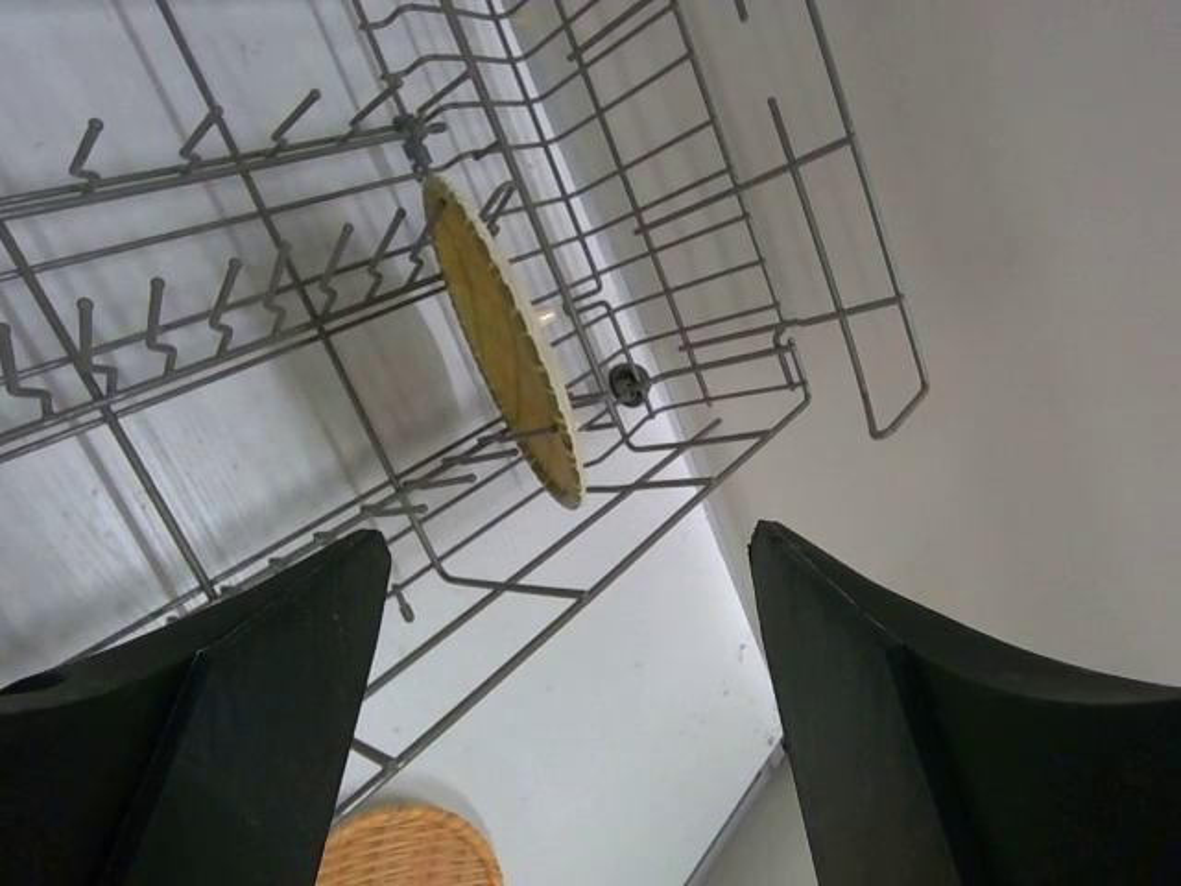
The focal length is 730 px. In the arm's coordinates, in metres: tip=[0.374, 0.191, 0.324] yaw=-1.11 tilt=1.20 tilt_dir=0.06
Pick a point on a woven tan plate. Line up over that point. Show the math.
Woven tan plate: at (395, 844)
Going straight down, the gripper lands at: (170, 560)
Offset right in the image ≈ 0.123 m
Offset up in the image ≈ -0.162 m
Image right, in the arm's axes = (cos(yaw), sin(yaw)) = (cos(-1.11), sin(-1.11)) = (0.445, -0.896)
Image up, in the arm's axes = (-sin(yaw), cos(yaw)) = (0.896, 0.445)
Move = offset right × image right + offset up × image up = 0.123 × (0.445, -0.896) + (-0.162) × (0.896, 0.445) = (-0.090, -0.182) m
New position = tip + move = (0.374, 0.191) + (-0.090, -0.182) = (0.284, 0.009) m
Distance to move = √((-0.090)² + (-0.182)²) = 0.203 m
Lined up before the move (within 0.02 m)? 0.203 ≥ 0.02, so no
